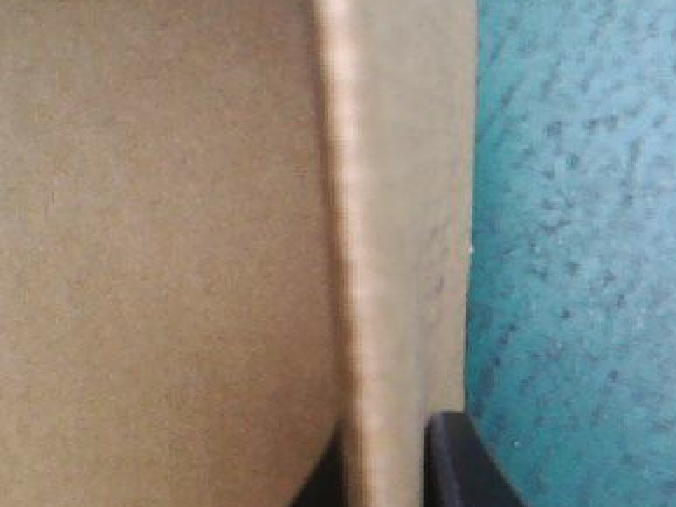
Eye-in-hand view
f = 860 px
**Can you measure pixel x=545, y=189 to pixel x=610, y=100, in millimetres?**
28 millimetres

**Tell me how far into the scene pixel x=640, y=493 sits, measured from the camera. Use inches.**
8.1 inches

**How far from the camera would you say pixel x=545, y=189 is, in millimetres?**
219 millimetres

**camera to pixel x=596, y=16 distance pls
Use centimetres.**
22.1 centimetres

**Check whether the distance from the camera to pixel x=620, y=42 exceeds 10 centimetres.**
yes

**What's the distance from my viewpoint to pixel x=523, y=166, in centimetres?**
22.1 centimetres

